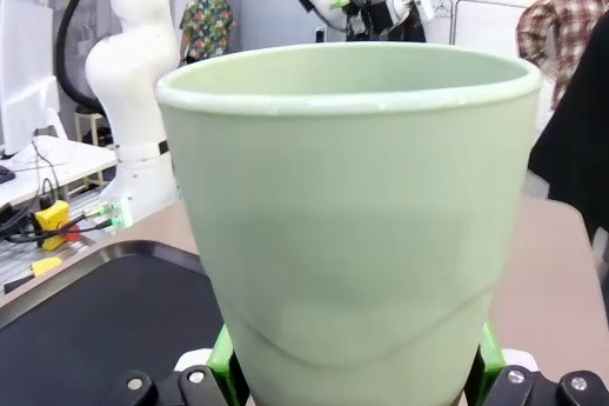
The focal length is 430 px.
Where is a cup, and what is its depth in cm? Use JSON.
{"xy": [350, 239], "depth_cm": 6.5}
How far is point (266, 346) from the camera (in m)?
0.086
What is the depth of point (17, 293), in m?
0.360
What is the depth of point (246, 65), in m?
0.111
